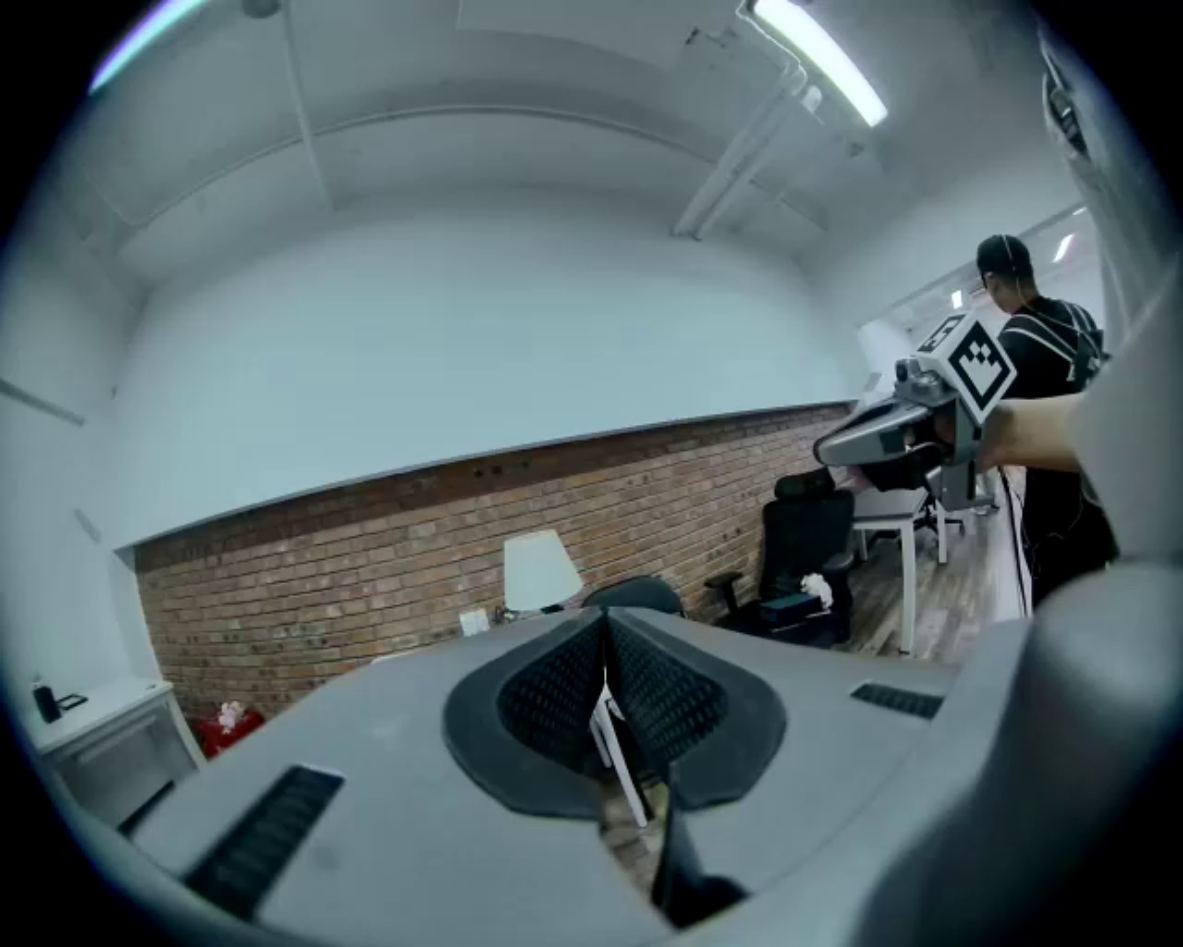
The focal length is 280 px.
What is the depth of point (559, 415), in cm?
107.3
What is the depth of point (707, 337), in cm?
142.9
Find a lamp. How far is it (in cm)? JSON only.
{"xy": [540, 570], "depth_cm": 67.5}
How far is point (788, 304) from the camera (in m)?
1.895
